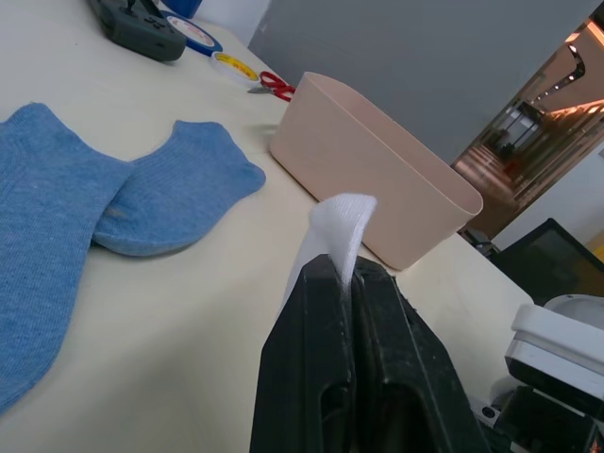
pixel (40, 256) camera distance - 17.9 centimeters
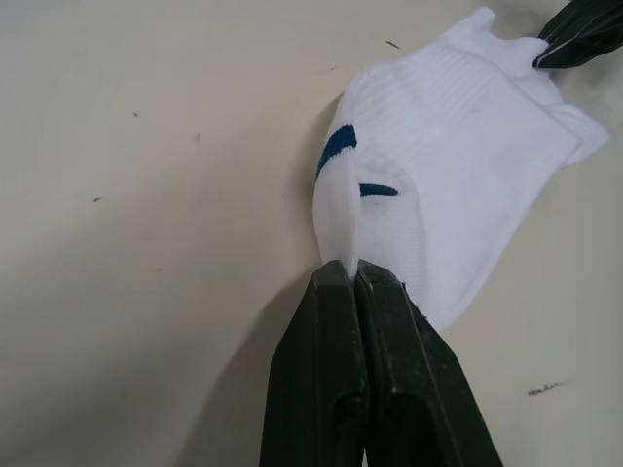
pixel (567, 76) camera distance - 24.5 centimeters
